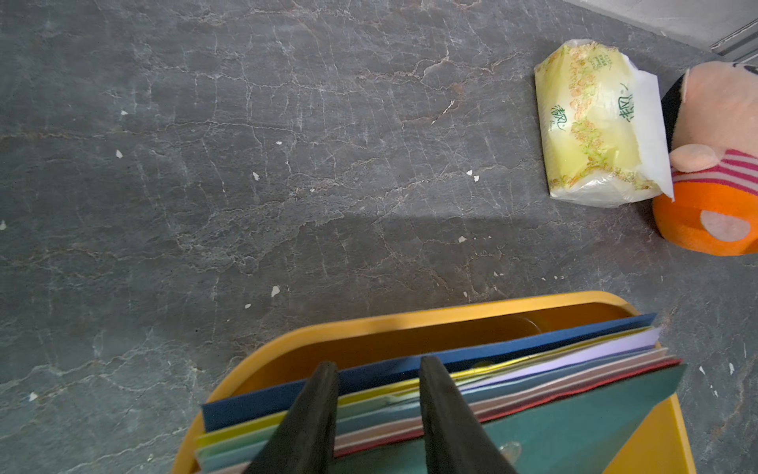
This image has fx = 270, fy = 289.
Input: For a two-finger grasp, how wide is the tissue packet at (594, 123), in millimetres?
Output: 118 mm.
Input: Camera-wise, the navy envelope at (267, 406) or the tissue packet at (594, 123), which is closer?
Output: The navy envelope.
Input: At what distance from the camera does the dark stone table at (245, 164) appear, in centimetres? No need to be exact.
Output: 17 cm.
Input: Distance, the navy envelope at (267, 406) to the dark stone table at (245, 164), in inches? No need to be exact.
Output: 5 in.
